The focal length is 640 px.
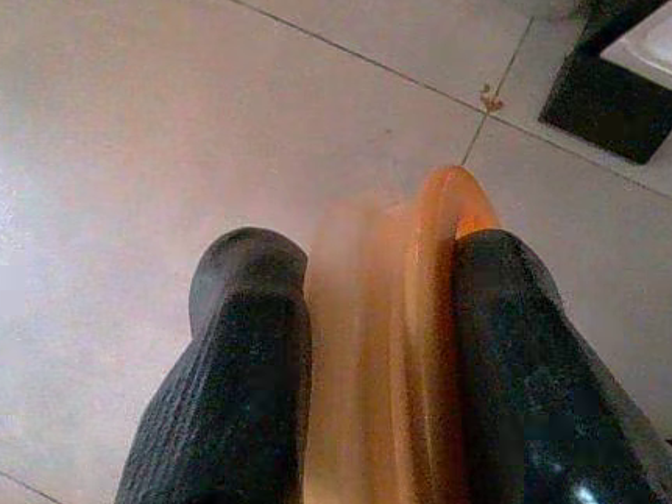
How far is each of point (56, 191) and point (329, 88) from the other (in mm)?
317

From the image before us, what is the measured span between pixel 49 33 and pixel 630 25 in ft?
1.881

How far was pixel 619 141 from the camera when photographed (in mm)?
612

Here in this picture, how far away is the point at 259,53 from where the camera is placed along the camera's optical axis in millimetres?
656

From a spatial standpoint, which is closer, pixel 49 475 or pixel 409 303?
pixel 409 303

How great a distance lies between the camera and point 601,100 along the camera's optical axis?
60.0 cm

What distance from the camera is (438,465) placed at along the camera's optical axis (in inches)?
2.80

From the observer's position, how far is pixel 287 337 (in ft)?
0.243

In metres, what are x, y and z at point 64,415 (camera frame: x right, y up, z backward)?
(-0.306, -0.185, -0.712)

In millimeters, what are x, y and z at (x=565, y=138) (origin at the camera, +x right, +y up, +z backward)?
(230, 114, -636)

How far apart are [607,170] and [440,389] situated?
62.5 cm

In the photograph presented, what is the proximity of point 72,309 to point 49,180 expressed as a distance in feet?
0.474

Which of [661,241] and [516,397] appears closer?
[516,397]

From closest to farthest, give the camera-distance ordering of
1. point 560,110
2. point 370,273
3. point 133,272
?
point 370,273 → point 560,110 → point 133,272

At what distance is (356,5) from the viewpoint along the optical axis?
2.118 ft

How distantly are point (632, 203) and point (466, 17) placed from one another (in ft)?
0.821

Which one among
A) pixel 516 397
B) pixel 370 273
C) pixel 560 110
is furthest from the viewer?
pixel 560 110

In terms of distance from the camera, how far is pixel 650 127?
60.0cm

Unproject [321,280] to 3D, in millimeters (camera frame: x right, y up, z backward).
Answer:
(-2, -4, -95)

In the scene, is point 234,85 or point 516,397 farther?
point 234,85

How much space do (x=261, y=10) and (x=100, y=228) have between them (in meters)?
0.290

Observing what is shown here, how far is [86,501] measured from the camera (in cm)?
71.9

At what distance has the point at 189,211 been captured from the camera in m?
0.674
